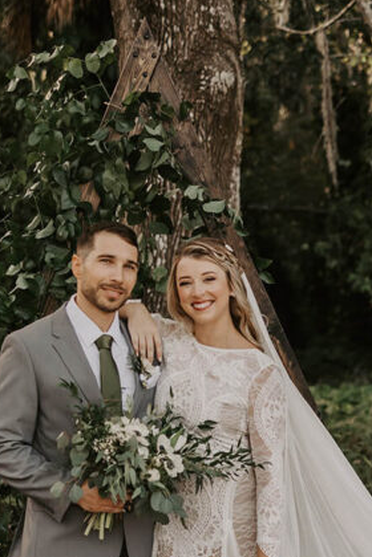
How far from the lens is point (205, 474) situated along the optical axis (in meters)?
3.56

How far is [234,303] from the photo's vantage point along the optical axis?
390 centimetres

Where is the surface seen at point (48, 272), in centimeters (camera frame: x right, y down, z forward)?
(-45, -2, 424)

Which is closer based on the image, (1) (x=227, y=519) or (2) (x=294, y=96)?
(1) (x=227, y=519)

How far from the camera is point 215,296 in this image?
3812mm

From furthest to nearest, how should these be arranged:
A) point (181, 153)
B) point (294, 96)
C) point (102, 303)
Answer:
1. point (294, 96)
2. point (181, 153)
3. point (102, 303)

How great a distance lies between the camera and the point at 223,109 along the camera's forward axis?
6016 millimetres

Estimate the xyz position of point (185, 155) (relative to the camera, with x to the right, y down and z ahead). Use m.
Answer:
(0.00, -0.41, 4.40)

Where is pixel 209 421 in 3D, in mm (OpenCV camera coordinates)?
(67, 408, 3707)

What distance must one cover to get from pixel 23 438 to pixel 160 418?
387 mm

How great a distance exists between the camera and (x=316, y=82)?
14713mm

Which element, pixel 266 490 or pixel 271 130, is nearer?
pixel 266 490

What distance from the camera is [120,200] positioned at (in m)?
4.23

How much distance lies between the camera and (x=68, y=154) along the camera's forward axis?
4.19 m

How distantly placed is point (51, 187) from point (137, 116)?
1.29ft

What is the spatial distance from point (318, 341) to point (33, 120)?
13.1m

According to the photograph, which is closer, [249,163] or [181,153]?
[181,153]

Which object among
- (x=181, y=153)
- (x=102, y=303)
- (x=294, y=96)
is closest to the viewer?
(x=102, y=303)

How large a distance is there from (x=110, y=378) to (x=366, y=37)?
9648 mm

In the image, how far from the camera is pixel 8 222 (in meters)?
4.34

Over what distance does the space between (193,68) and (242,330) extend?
2.28 m

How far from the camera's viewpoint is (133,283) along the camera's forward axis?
3704mm

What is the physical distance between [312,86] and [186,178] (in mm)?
10778
